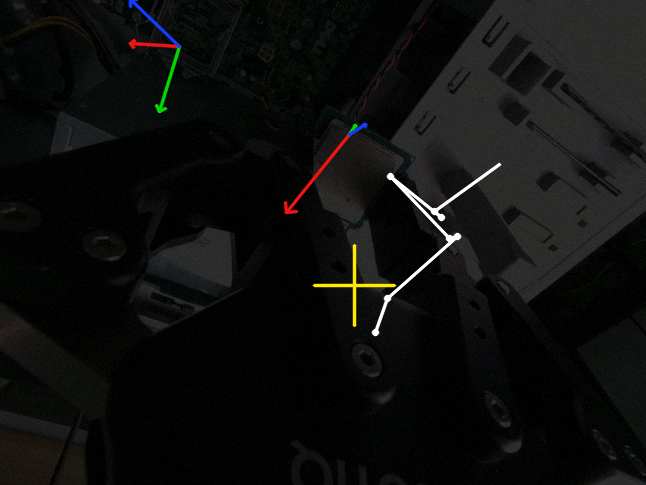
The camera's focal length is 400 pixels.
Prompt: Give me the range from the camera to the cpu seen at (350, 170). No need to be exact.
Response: 15 centimeters

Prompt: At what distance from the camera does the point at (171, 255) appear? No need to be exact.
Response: 24 centimeters

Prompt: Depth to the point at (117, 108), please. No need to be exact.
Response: 21 centimeters

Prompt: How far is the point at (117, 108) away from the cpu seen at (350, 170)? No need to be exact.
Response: 14 centimeters

